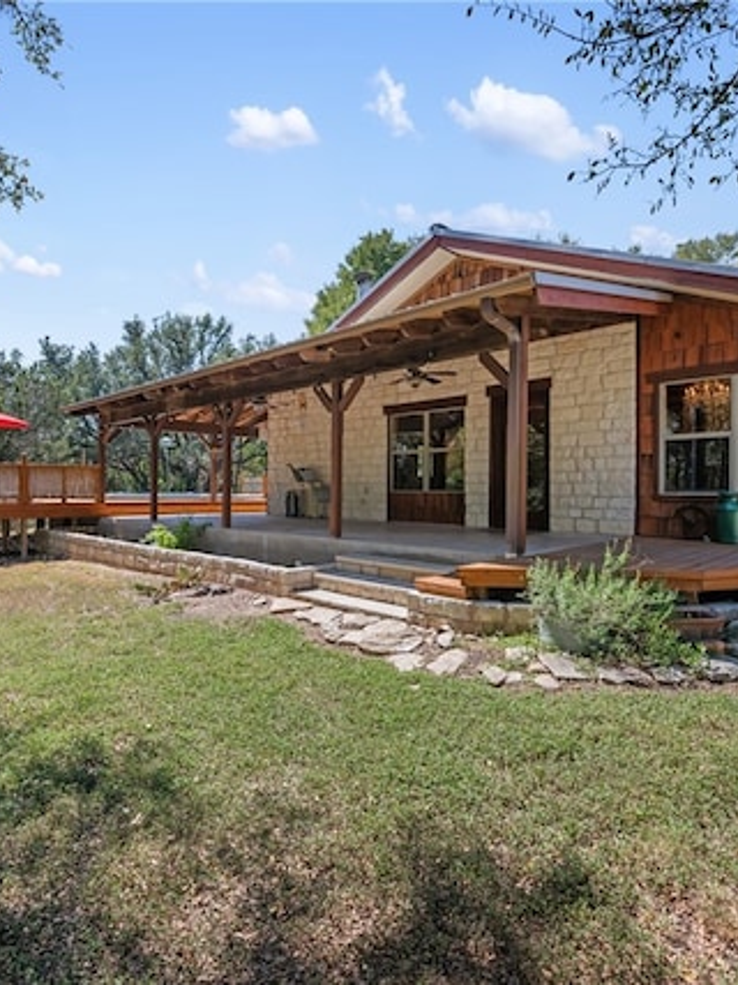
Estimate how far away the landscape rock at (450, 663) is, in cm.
482.0
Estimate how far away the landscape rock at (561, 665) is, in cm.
454.7
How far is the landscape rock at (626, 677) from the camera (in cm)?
439.5
